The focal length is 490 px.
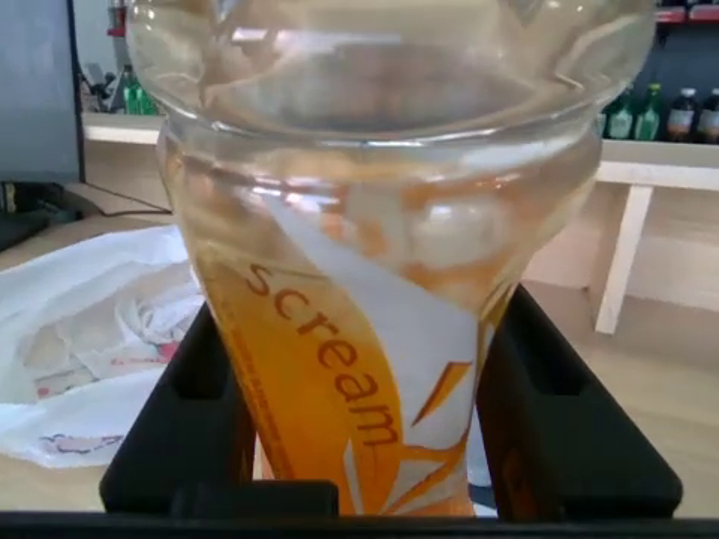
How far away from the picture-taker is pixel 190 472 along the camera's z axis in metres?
0.067

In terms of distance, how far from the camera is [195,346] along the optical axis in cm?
9.1

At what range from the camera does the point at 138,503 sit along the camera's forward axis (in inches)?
2.49

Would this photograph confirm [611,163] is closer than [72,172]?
Yes

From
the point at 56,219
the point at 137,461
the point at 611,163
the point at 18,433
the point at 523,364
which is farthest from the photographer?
the point at 56,219

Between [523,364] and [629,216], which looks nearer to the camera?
[523,364]

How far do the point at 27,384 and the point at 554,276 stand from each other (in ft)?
1.925

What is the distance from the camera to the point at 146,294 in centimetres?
53.8

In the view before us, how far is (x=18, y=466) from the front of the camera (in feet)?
1.127

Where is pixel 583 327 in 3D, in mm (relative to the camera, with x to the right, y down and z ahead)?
(239, 62, 538)

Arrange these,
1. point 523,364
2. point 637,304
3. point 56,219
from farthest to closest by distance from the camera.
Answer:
1. point 56,219
2. point 637,304
3. point 523,364

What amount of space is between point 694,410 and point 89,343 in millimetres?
552

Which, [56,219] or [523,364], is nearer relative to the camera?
[523,364]

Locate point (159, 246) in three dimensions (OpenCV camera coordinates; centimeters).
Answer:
(-21.6, -2.5, 51.8)

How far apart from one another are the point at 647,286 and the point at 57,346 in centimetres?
64.5

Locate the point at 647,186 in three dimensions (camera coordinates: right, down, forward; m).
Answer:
(0.266, -0.077, 0.470)

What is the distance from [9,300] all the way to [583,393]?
0.494 meters

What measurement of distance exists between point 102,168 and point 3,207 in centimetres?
20.5

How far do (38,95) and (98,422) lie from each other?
542 mm

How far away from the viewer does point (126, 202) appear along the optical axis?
2.722 feet

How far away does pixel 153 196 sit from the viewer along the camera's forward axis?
0.805m

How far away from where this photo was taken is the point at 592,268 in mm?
597

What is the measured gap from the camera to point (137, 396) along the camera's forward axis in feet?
1.099
